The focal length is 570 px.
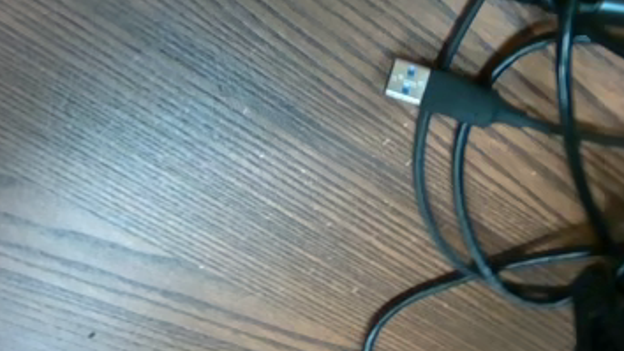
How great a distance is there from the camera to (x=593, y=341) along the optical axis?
0.207 metres

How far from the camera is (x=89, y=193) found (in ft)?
0.769

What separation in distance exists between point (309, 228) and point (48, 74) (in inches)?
4.49

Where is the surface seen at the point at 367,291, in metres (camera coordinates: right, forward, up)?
(0.025, 0.257, -0.053)

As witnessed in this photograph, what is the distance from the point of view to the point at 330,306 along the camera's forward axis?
0.863 ft

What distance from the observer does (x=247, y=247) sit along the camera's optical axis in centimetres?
24.6

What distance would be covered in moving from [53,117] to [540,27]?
176 millimetres

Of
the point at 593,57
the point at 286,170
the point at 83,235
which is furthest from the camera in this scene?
the point at 83,235

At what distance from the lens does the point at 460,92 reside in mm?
199

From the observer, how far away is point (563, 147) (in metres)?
0.212

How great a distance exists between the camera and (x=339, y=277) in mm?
253

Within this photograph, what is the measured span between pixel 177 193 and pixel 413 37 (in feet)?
0.361

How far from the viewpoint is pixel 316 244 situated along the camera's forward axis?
24.3 cm

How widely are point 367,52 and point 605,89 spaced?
0.085 m

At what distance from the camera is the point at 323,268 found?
250mm

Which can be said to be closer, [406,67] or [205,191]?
[406,67]

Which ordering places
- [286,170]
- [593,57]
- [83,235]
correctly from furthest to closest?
[83,235] > [286,170] > [593,57]

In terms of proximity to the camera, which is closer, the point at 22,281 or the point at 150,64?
the point at 150,64

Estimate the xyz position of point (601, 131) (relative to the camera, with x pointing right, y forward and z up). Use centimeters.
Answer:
(10.7, 20.8, 1.6)

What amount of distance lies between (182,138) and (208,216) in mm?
37

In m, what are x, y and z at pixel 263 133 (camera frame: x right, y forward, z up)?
(-0.018, 0.215, 0.016)

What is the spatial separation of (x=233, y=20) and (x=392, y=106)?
0.206 feet
